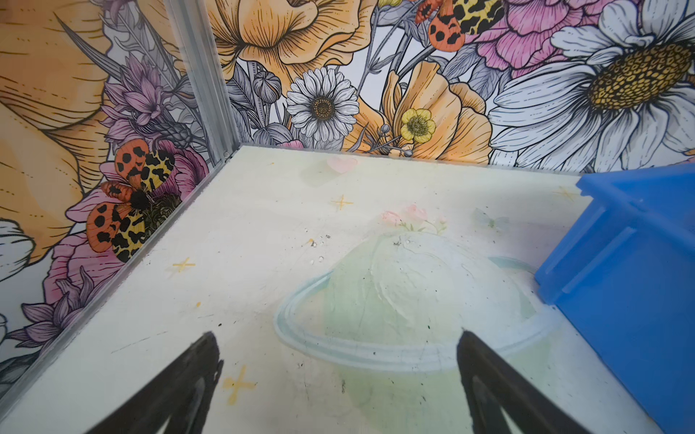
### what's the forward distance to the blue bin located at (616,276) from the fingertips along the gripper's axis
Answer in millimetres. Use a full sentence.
In the pointing direction, the distance still to close between the jaws and the blue bin located at (616,276) is 74 mm.

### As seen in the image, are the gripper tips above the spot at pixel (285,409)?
Yes.

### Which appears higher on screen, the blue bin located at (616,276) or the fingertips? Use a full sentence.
In the image, the blue bin located at (616,276) appears higher than the fingertips.

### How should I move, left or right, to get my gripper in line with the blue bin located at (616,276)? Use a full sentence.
The side of the gripper that the blue bin located at (616,276) is on is the right.

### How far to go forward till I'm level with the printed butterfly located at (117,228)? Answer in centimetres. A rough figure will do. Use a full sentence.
For the fingertips to be even with the printed butterfly located at (117,228), the arm must advance 20 cm.

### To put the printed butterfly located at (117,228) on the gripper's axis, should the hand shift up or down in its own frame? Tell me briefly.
You'd move down.

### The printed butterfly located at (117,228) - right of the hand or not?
no

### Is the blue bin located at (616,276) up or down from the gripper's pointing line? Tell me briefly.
It's down.

